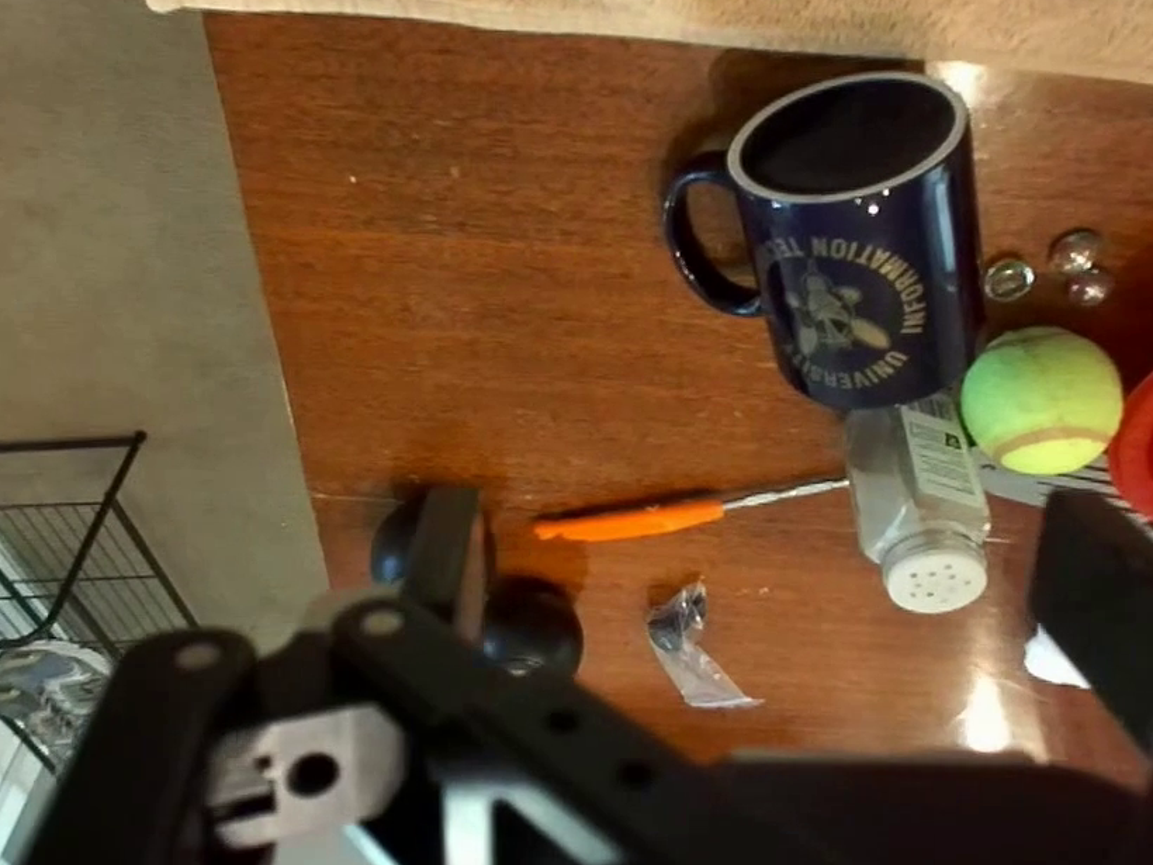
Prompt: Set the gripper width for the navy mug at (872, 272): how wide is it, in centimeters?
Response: 12 centimeters.

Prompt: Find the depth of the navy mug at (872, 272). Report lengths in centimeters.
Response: 35 centimeters.

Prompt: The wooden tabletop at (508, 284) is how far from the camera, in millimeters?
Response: 460 millimeters.

